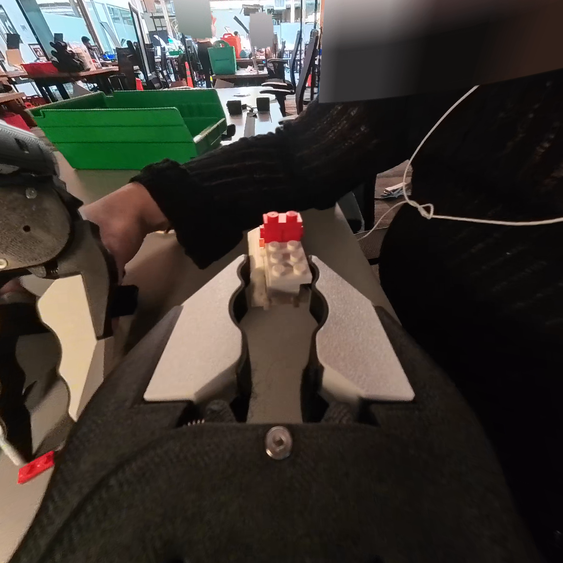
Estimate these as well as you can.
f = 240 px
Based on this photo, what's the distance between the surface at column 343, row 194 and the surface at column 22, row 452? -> 352 millimetres
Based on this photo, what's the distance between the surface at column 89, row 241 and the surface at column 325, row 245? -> 218 millimetres
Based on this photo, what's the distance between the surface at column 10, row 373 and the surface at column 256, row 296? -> 154 millimetres
